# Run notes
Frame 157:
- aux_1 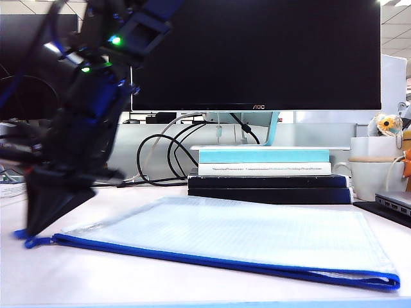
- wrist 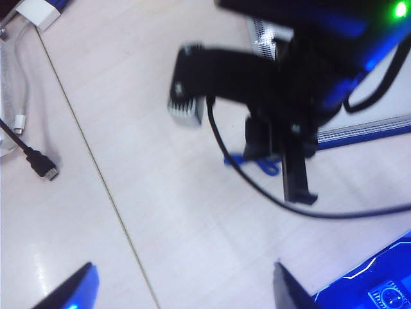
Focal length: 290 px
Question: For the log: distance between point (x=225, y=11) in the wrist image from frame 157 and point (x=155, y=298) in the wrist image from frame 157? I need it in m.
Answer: 0.351 metres

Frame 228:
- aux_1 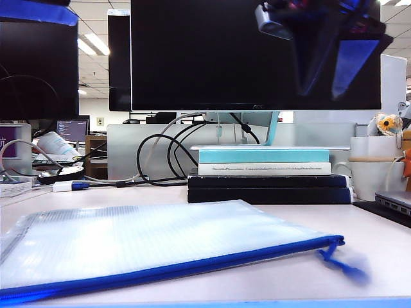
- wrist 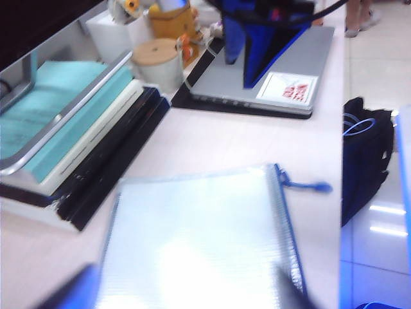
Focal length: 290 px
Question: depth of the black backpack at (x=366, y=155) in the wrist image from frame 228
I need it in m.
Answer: 0.986 metres

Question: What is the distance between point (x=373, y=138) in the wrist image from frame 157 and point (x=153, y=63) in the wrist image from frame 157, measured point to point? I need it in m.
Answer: 0.272 metres

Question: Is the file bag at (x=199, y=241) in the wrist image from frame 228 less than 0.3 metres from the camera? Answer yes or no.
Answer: No

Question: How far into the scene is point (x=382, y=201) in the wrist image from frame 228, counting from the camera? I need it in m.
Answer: 1.217 metres

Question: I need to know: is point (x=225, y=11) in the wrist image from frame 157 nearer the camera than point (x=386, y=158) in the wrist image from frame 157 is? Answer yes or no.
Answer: No

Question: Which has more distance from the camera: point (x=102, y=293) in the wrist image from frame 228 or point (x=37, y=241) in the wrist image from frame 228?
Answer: Point (x=37, y=241) in the wrist image from frame 228

